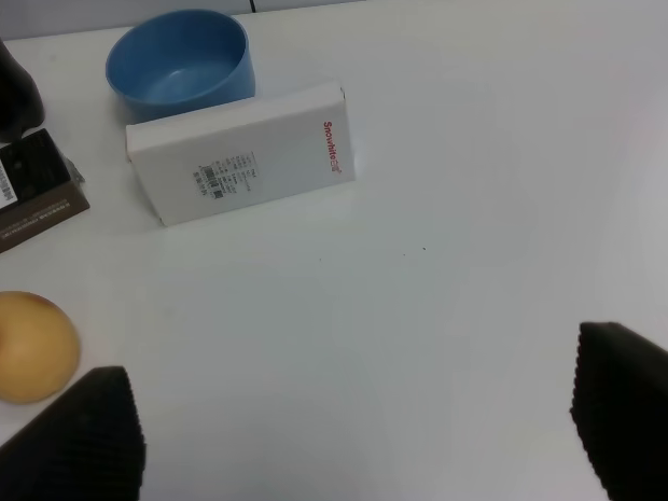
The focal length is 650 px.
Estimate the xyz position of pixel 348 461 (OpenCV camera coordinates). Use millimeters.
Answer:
(8, 123, 384)

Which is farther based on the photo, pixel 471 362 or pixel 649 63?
pixel 649 63

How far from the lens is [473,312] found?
437 millimetres

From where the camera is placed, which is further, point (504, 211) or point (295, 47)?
point (295, 47)

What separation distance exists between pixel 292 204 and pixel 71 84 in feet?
0.88

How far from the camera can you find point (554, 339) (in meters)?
0.42

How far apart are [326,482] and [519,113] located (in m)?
0.34

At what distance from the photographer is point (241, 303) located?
0.46 meters

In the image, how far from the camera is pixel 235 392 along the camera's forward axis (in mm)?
417

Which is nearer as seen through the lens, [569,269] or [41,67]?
[569,269]

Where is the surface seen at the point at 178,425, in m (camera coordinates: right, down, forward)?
(-0.096, 0.108, 0.407)

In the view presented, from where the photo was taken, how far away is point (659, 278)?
1.450 feet

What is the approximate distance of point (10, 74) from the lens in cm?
54.6

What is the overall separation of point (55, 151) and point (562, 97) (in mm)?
414

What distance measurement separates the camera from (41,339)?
0.40 m

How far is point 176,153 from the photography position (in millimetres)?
450

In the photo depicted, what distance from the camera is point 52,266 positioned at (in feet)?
1.61

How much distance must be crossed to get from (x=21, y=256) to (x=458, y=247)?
1.069 ft

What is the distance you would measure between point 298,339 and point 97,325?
141mm

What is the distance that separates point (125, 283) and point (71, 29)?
0.33m

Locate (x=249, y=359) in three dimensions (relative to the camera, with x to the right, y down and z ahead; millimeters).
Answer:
(-55, 71, 430)
